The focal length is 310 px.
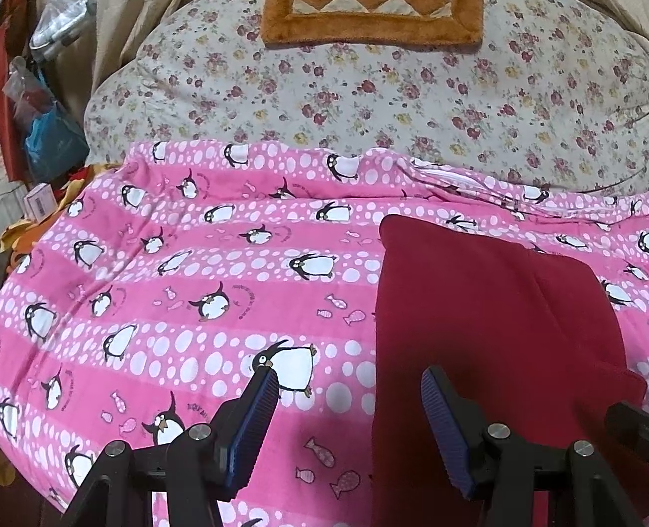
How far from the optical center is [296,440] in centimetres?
18.2

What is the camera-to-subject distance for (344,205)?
45.9 centimetres

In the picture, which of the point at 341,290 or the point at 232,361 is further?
the point at 341,290

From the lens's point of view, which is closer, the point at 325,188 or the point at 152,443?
the point at 152,443

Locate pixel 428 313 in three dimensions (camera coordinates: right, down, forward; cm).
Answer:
(6.7, 3.1, 18.6)

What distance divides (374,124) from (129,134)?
1.799 feet

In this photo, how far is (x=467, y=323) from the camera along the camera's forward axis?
0.172m

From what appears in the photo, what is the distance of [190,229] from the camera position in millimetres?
459

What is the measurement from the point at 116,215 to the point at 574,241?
2.440ft

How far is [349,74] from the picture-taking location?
17.87 inches

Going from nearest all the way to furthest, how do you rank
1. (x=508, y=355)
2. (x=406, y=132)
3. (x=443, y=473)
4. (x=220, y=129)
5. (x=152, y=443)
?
(x=443, y=473)
(x=508, y=355)
(x=152, y=443)
(x=406, y=132)
(x=220, y=129)

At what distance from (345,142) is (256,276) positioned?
276 millimetres

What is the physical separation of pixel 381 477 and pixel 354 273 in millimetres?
213

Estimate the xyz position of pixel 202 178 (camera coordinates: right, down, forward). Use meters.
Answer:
(-0.221, -0.155, 0.509)

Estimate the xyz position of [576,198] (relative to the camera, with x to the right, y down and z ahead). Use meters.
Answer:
(0.421, -0.125, 0.382)

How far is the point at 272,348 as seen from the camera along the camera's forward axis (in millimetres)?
244

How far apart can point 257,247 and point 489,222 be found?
333 millimetres

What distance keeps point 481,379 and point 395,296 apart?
0.082 meters

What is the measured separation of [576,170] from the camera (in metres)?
0.388

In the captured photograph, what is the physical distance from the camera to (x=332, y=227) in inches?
16.44

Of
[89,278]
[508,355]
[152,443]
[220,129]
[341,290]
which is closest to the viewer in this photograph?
[508,355]

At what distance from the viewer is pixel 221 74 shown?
0.505 meters
